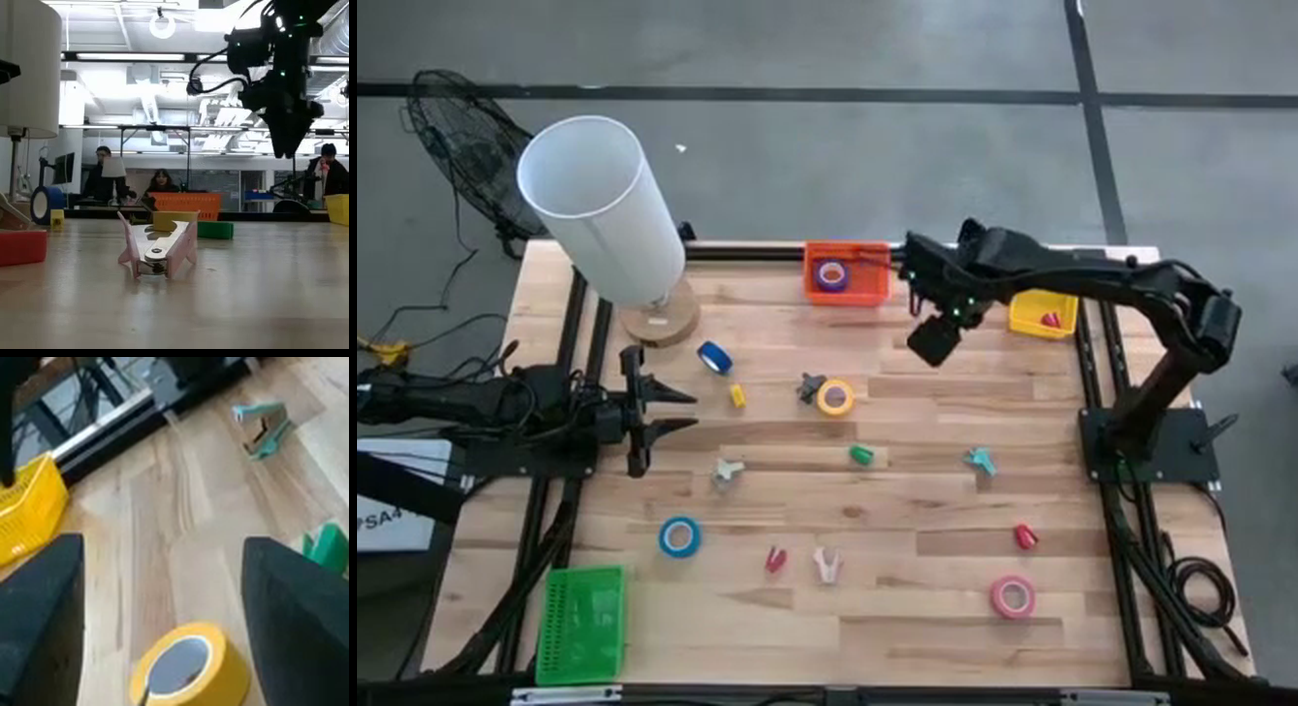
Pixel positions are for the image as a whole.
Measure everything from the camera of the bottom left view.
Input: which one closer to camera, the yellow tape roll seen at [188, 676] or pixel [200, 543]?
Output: The yellow tape roll seen at [188, 676].
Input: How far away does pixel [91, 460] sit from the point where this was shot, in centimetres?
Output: About 77.8 cm.
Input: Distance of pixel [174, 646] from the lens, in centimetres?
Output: About 38.3 cm.
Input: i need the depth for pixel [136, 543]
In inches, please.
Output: About 22.3 in.
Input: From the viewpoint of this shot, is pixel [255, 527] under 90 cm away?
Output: Yes.
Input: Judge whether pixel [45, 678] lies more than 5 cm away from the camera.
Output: Yes.
